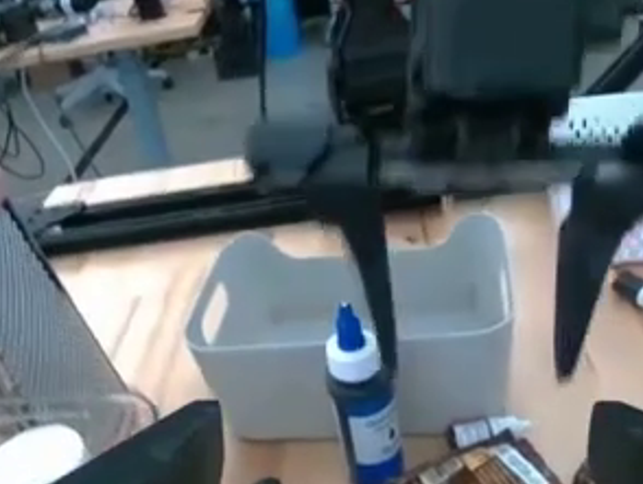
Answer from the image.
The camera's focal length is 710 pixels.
How far should the jaws open to grab the blue bottle at (357, 377)? (in centimetres)
3.2 centimeters
What's the z-distance of the blue bottle at (357, 377) from the camera? (in centimetres)
36.1 centimeters
